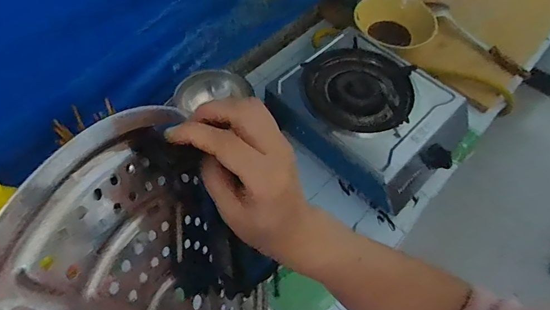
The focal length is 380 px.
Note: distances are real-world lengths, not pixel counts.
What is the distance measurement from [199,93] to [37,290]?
549 mm

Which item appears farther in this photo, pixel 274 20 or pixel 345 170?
pixel 274 20

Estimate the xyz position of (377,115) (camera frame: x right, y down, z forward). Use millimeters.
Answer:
(210, -81, 785)

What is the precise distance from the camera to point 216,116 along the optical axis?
246 millimetres

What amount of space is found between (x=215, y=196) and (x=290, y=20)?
2.764 feet

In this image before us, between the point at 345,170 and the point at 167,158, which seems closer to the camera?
the point at 167,158

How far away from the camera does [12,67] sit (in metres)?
0.535

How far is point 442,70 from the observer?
3.603 feet

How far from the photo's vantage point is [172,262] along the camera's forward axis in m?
0.257

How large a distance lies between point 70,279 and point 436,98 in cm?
75.9

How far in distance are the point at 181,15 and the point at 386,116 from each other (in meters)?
0.443

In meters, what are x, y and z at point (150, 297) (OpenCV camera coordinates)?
(-0.075, 0.086, 0.236)

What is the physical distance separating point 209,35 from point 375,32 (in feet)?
1.498

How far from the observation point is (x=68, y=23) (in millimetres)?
551

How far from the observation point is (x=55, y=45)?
0.556 meters

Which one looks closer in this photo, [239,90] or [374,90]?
[239,90]

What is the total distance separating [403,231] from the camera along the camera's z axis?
770 mm

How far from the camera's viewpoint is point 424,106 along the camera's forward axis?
30.44 inches

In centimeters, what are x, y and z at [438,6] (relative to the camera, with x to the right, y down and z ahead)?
(43.4, -39.4, 100.9)

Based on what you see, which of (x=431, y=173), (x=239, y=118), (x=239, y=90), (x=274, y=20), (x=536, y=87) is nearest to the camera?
(x=239, y=118)

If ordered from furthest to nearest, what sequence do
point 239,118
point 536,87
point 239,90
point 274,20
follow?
point 536,87, point 274,20, point 239,90, point 239,118

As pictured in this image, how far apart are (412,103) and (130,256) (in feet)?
2.257

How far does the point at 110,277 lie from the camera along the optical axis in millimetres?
207
